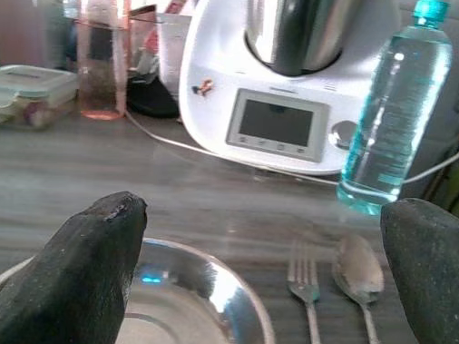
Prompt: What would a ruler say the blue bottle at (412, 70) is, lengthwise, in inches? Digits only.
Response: 8.9

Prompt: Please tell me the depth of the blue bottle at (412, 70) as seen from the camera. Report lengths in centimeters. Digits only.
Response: 36.5

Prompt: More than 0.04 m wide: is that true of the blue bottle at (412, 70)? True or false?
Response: True.

